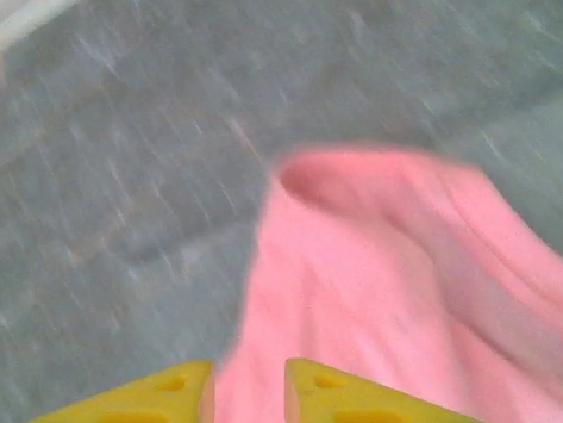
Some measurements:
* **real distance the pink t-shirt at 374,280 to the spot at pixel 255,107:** 4 inches
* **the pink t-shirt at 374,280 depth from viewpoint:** 7 inches
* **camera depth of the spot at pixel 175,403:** 3 inches
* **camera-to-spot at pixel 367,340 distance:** 7 inches
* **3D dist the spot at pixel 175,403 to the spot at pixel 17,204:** 9 inches
